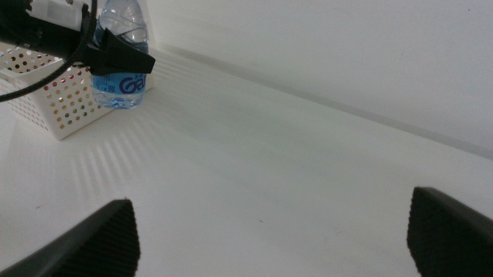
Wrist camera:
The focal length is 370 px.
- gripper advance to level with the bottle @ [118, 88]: 33.2 centimeters
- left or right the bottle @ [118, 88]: left
